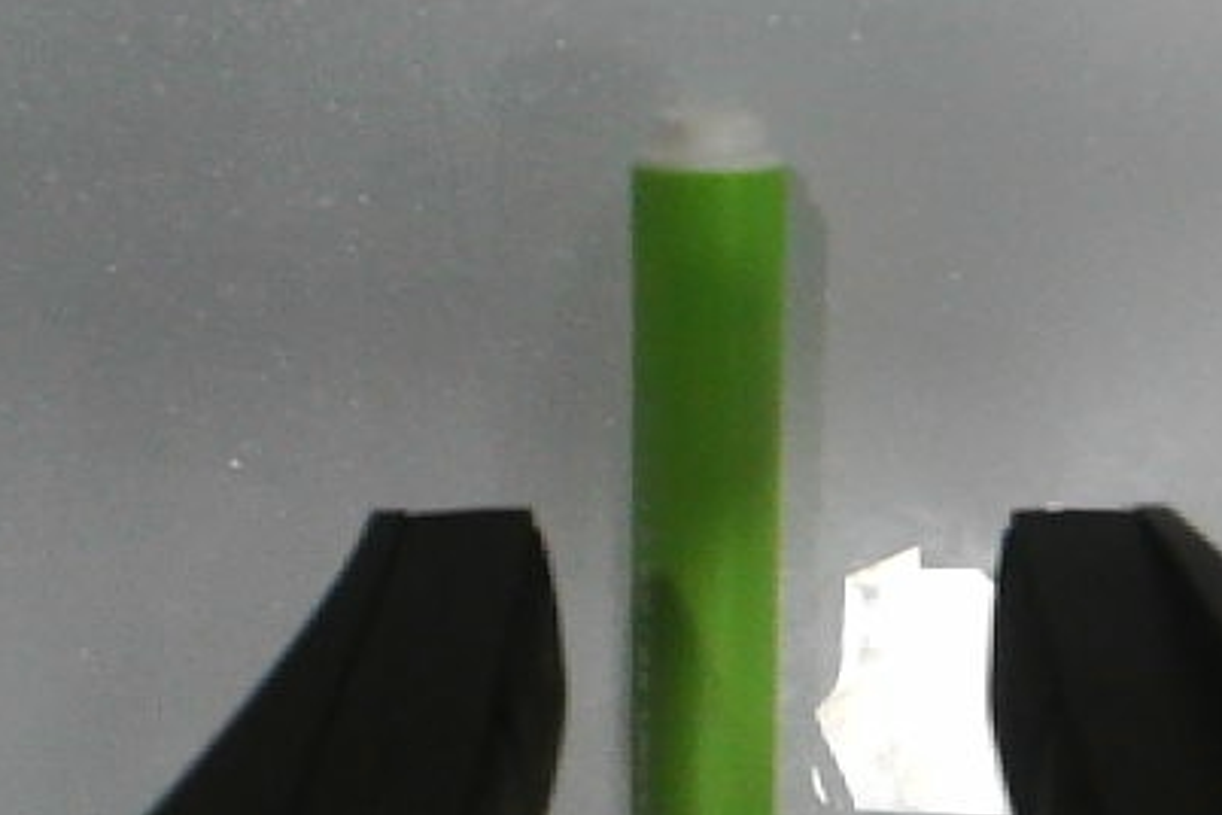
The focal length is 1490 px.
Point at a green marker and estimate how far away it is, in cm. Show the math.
Pixel: (709, 183)
Endpoints: (636, 548), (779, 548)
Span in pixels = 779 − 636 = 143 px
Physical span ≈ 1.4 cm
Distance from the camera = focal length × physical span ÷ span in pixels = 1490 × 1.4 ÷ 143 = 14.6 cm
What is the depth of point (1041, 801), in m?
0.094
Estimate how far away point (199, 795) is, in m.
0.080
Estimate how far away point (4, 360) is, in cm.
15.5
